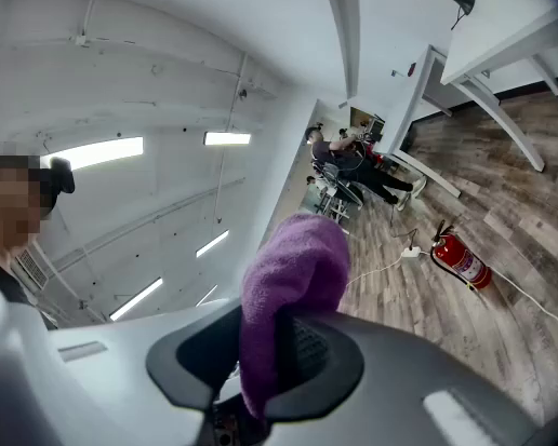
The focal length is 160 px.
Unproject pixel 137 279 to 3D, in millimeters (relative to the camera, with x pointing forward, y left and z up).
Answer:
(2928, 3277, -1365)

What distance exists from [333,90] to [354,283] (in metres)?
3.42

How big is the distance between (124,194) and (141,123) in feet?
3.57

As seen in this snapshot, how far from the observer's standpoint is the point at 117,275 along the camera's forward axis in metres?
2.32

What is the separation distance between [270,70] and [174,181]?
113.05 inches

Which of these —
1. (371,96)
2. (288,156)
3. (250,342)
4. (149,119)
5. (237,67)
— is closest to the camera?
(250,342)

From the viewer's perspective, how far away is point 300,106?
3.35m

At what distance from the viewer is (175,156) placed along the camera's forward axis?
7.571ft

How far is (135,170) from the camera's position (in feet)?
5.87

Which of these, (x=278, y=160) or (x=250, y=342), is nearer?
(x=250, y=342)

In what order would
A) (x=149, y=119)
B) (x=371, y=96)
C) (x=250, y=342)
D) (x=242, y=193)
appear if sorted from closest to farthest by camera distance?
(x=250, y=342) → (x=149, y=119) → (x=371, y=96) → (x=242, y=193)

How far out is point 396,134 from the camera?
39.98 inches

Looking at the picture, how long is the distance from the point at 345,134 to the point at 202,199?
181.65 inches

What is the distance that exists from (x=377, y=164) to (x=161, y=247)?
222.74 inches

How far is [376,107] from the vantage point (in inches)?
105.93

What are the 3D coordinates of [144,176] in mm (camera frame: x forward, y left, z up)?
(1976, 2058, 720)

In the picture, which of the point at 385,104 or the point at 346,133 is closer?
the point at 385,104

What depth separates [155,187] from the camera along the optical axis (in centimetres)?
226.7

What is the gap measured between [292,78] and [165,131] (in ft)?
8.54

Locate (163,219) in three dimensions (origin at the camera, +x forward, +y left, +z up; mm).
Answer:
(2954, 2418, 60)

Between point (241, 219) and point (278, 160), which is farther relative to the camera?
point (241, 219)

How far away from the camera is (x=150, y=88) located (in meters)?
1.27

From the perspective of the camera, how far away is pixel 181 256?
13.719 feet
